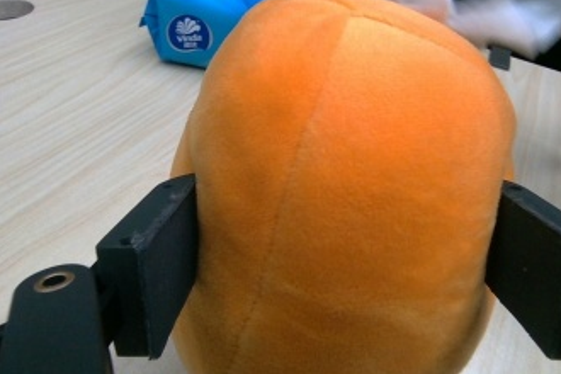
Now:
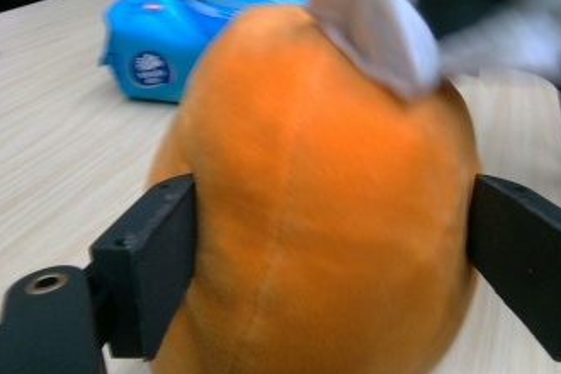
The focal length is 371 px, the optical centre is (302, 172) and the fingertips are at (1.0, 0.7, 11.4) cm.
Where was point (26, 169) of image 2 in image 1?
[67, 120]
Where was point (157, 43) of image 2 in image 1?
[197, 8]
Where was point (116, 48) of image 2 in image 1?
[156, 10]
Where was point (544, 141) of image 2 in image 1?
out of view
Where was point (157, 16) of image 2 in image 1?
out of view
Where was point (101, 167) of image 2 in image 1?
[139, 124]
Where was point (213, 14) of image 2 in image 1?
out of view
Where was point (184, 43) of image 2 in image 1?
[224, 10]
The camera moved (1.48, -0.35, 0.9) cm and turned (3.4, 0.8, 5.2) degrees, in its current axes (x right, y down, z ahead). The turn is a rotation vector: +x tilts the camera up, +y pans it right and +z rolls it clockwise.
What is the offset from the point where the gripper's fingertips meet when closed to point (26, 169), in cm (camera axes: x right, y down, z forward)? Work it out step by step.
In image 1: (67, 120)
Lens distortion: small
Without the rotation = (67, 120) rotated by (-3.4, -0.8, -5.2) degrees = (58, 164)
Shift in x = 58 − 26 = 32 px
Pixels from centre = 58 − 302 = -244 px
Depth = (focal length × move right − pixels from centre × move ahead) / shift = (371 × 1.48 − (-244) × 0.9) / 32 = (549.08 − (-219.6)) / 32 = 768.68 / 32 = 24.0 cm
Right of the camera ≈ -18.1 cm
Down from the camera ≈ -0.2 cm
From the fingertips = (right, down, depth) − fingertips = (-18.1, -0.2, 24.0) − (1.0, 0.7, 11.4) = (-19.1, -0.9, 12.6) cm
Between the fingers? no
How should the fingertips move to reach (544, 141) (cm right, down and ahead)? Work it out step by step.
In image 1: out of view, so can't triangulate
Depth by eye ≈ 29.0 cm
Right of the camera ≈ 19.2 cm
Down from the camera ≈ -2.4 cm
From the fingertips = (right, down, depth) − fingertips = (19.2, -2.4, 29.0) − (1.0, 0.7, 11.4) = (18.2, -3.1, 17.6) cm
Between the fingers? no
